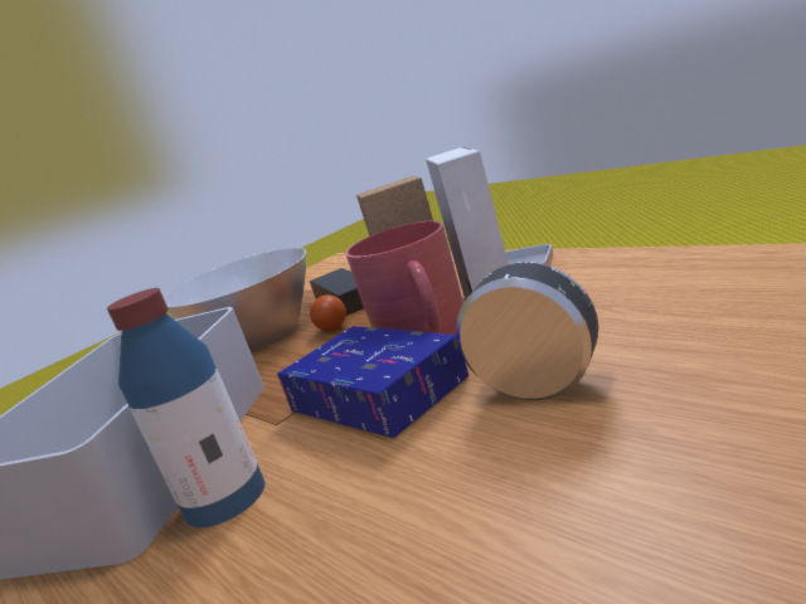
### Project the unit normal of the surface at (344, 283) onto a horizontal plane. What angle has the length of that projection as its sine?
Approx. 0 degrees

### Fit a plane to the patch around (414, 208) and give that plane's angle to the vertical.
Approx. 0 degrees

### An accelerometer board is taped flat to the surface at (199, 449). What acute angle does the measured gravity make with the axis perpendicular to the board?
Approx. 90 degrees

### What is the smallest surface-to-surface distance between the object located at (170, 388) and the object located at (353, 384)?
Approx. 63 mm

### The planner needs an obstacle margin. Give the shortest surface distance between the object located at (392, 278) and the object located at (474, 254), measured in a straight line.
Approx. 10 mm

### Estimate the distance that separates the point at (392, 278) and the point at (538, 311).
Approx. 158 mm

